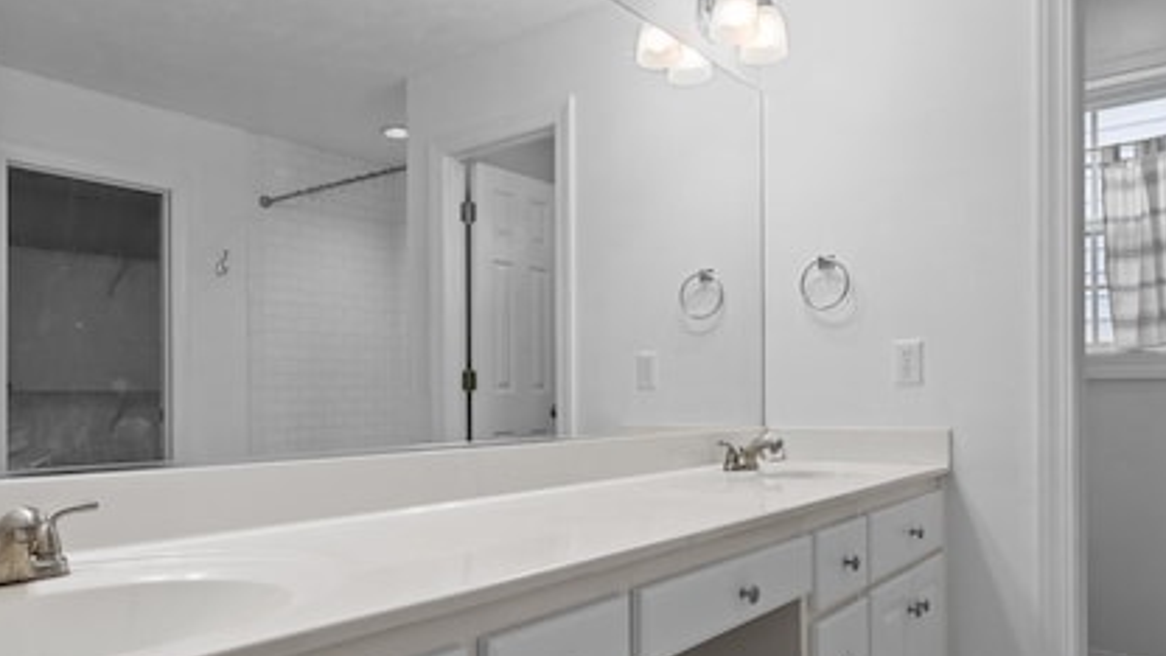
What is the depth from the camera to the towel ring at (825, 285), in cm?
252.1
